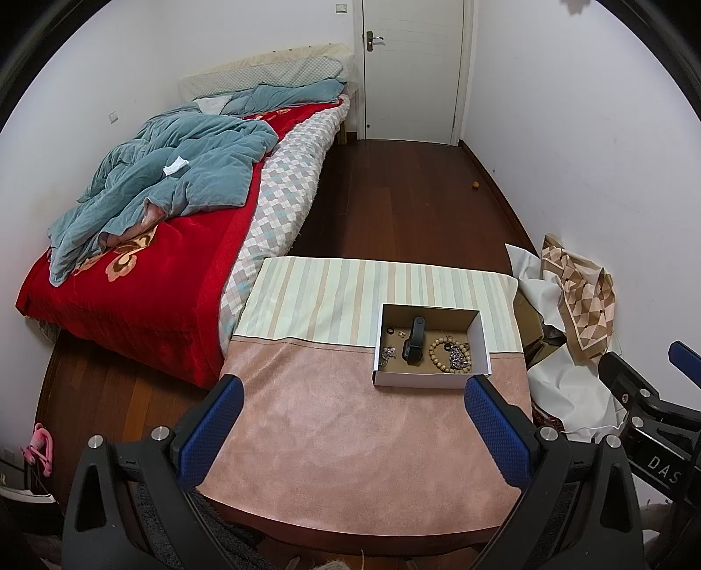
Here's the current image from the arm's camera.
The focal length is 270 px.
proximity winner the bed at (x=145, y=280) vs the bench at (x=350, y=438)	bench
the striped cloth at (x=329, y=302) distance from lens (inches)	20.0
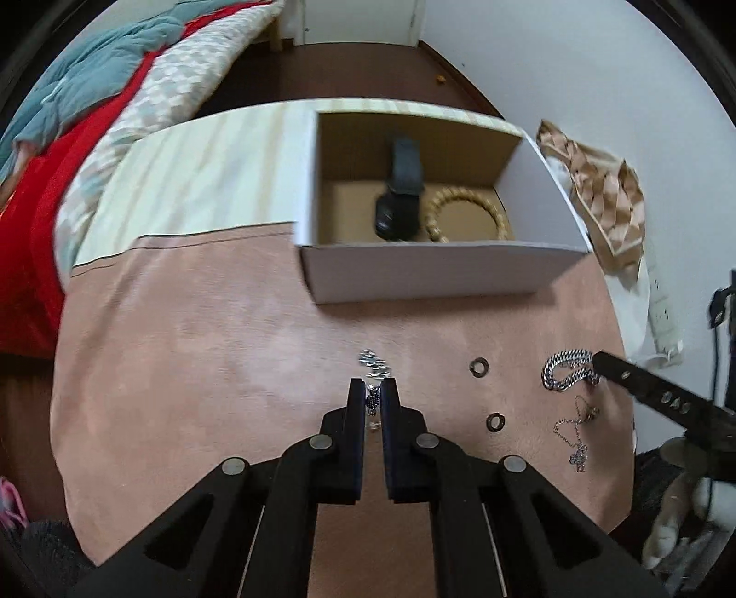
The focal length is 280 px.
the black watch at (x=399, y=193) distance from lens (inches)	6.4
